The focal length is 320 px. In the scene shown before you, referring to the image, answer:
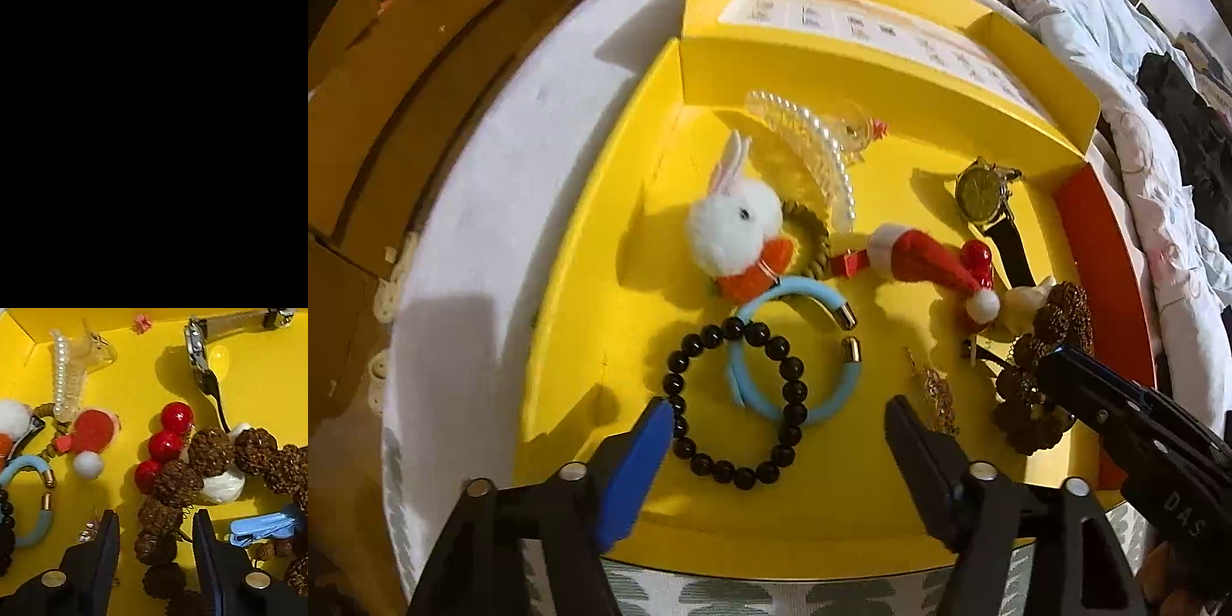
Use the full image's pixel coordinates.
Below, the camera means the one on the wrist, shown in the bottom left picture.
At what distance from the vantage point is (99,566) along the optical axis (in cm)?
8.8

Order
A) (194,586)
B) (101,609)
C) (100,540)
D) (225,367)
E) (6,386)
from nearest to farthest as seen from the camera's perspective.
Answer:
(101,609)
(100,540)
(194,586)
(225,367)
(6,386)

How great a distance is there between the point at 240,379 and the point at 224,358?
0.022 metres

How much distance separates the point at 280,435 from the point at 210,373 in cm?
5.1

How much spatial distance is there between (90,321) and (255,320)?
14.6 cm

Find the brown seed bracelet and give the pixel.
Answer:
[271, 459]

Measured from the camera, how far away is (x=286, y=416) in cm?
16.9

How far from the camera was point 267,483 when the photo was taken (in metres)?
0.127

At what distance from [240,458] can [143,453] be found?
3.17 inches

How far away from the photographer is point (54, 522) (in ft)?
0.657

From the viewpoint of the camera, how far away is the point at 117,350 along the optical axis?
0.812 ft

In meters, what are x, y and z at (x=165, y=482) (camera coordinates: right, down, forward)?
(0.004, 0.008, 0.126)

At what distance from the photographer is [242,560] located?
0.298 ft

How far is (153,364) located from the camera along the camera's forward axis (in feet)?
0.739

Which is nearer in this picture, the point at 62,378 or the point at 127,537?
the point at 127,537

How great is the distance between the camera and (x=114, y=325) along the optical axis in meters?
0.259

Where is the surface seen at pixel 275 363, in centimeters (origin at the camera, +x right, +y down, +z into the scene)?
(7.6, -6.1, 18.6)

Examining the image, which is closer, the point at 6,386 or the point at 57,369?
the point at 57,369
